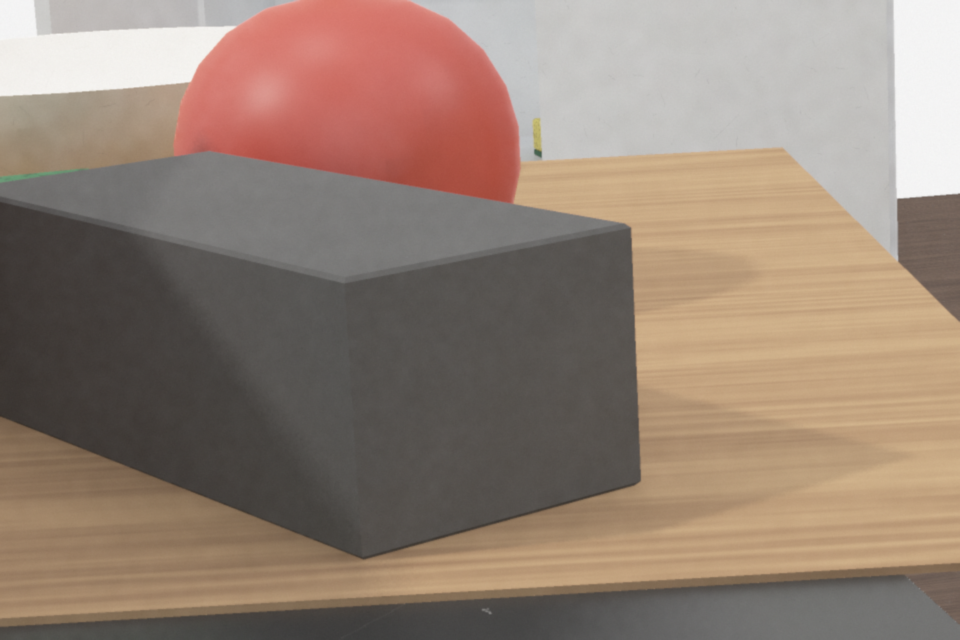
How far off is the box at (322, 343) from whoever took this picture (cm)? 39.1
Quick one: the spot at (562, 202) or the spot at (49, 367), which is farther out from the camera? spot at (562, 202)
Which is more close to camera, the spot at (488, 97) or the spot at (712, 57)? spot at (488, 97)
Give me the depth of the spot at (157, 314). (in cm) 43.5
